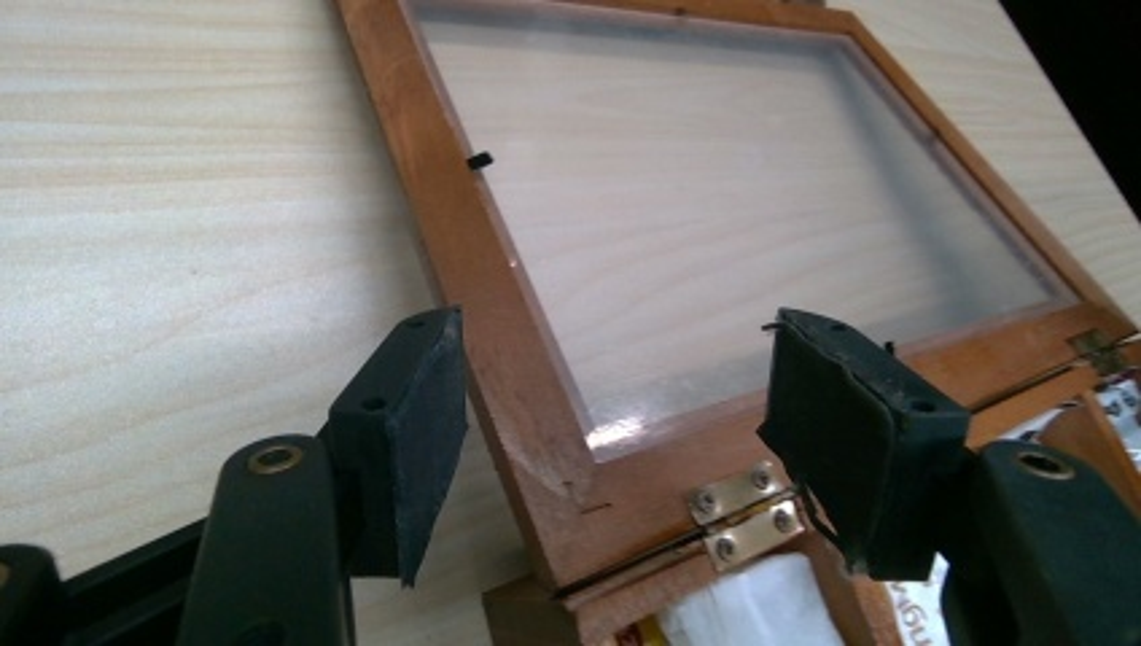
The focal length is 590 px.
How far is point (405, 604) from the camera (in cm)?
13.1
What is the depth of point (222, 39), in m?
0.162
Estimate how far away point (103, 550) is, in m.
0.112
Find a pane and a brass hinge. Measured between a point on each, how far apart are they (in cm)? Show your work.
Pane: pixel (727, 184), depth ≈ 23.1 cm
Brass hinge: pixel (744, 507), depth ≈ 11.8 cm
Gap across the image ≈ 9.6 cm
Depth gap = 23.1 − 11.8 = 11.3 cm
Total distance = √(gap across the image² + depth gap²) = √(9.6² + 11.3²) = 14.8 cm
